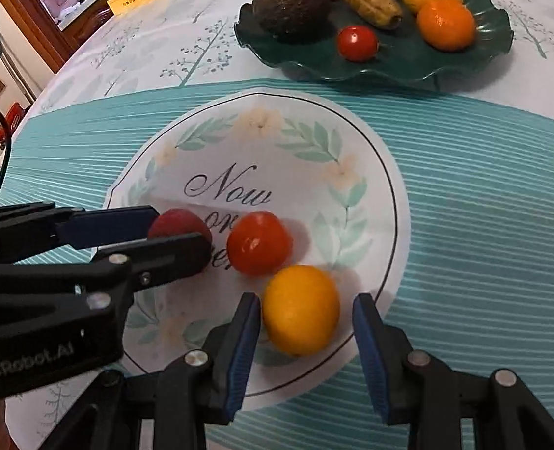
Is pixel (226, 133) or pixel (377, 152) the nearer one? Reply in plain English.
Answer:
Going with pixel (377, 152).
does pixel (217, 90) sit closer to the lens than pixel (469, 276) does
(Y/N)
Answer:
N
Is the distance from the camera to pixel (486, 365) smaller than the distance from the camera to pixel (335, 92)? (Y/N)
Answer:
Y
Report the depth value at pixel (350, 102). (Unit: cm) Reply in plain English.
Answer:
I'd estimate 17.8 cm.
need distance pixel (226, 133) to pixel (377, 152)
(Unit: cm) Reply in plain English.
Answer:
I get 10.0 cm.
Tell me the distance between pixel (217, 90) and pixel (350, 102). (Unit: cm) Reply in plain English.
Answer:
Approximately 10.9 cm.
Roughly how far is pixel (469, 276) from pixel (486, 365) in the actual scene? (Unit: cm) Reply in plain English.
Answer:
My estimate is 4.3 cm.
